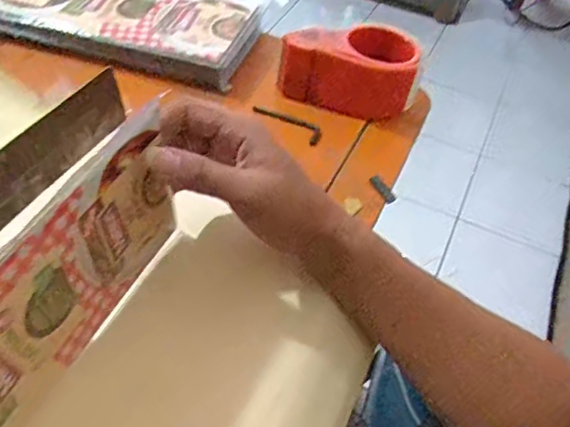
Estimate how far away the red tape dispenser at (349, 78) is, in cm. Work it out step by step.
Opposite edges: (278, 72), (418, 72)
Real size: about 14.5 cm
Size in the image = 418 - 278 = 140 px
Focal length: about 550 px
Depth = focal length * real size / size in the image = 550 * 14.5 / 140 = 57.0 cm
